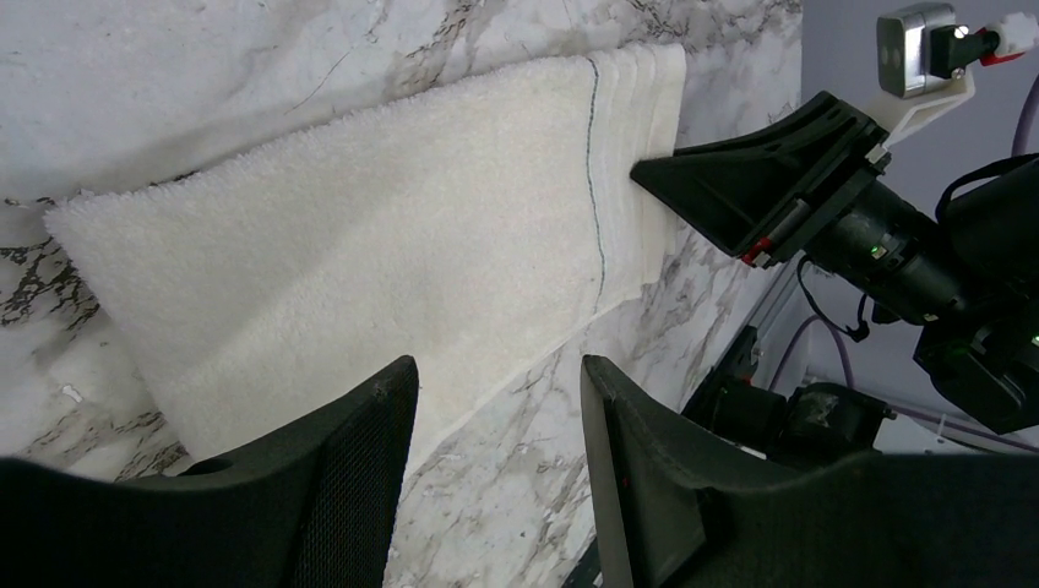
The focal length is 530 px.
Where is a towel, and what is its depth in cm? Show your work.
Pixel: (438, 227)
Opposite edges: (356, 111), (454, 430)
Size in pixels = √((454 − 356)² + (430 − 111)²) = 334 px
Real size ≈ 15.2 cm
Depth = focal length × real size ÷ size in pixels = 530 × 15.2 ÷ 334 = 24.1 cm
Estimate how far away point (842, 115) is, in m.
0.278
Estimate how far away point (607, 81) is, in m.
0.280
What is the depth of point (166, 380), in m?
0.161
